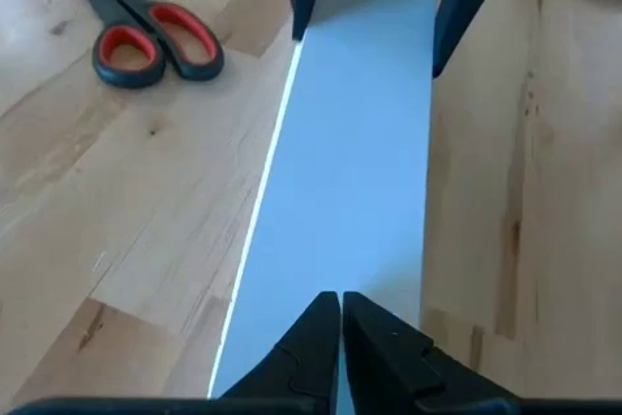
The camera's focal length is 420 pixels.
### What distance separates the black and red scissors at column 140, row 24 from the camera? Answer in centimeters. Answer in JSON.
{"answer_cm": 25.5}

